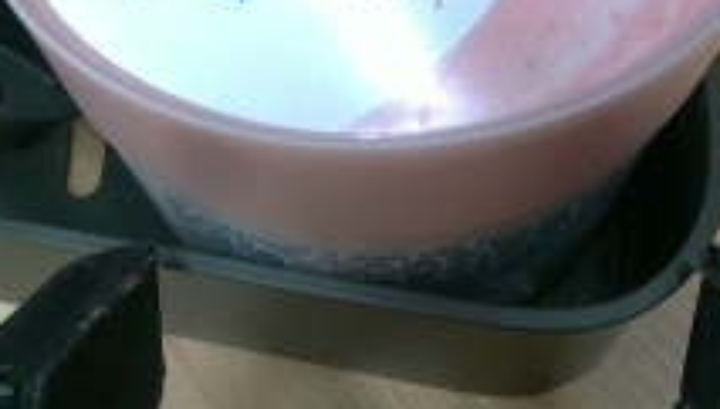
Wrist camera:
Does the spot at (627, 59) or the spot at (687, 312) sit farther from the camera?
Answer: the spot at (687, 312)
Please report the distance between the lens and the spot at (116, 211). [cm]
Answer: 14.6 cm
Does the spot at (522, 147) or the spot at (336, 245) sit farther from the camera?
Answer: the spot at (336, 245)
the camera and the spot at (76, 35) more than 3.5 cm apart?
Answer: yes
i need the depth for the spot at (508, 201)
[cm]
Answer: 8.1 cm
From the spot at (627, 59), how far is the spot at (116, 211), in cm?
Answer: 10.6 cm
